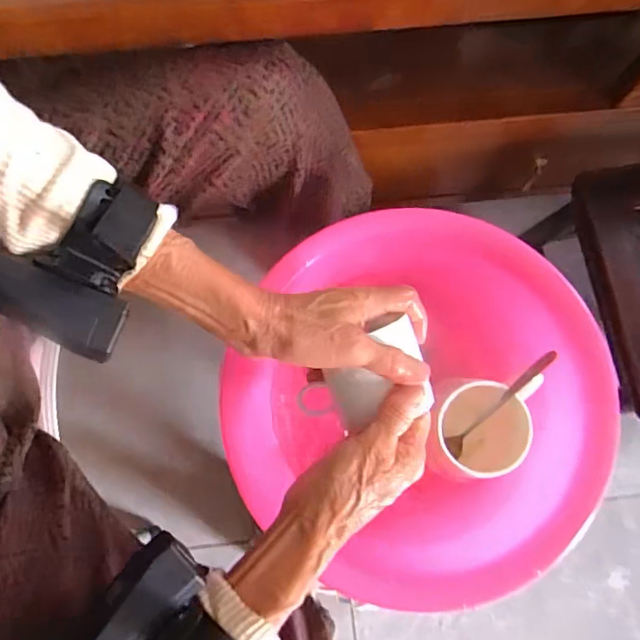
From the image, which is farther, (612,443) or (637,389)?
(637,389)

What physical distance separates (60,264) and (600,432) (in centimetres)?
41.3

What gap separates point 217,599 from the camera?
0.291 m

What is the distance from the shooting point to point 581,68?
22.54 inches

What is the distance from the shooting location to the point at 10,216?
266 mm

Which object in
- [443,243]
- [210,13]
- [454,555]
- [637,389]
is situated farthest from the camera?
[637,389]

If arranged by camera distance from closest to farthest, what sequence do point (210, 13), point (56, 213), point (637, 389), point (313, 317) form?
point (56, 213), point (313, 317), point (210, 13), point (637, 389)

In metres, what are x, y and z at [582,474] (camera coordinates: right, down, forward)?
(0.210, 0.124, 0.421)

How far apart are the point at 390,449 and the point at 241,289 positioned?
0.428 ft

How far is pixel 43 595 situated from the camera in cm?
33.2

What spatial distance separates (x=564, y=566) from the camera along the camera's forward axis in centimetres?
73.9

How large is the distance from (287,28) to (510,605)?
0.748 meters

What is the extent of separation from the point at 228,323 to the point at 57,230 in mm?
105

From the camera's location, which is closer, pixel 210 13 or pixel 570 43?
pixel 210 13

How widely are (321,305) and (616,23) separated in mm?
539

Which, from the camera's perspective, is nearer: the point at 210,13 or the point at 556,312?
the point at 210,13

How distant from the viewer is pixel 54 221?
10.55 inches

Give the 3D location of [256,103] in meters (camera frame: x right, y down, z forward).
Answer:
(-0.046, -0.157, 0.380)

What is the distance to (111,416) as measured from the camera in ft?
2.532

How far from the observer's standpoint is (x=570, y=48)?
1.928 ft

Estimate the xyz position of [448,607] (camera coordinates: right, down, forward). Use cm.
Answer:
(9.5, 21.3, 38.9)

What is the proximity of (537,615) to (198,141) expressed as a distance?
0.732 metres

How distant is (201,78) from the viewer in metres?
0.374
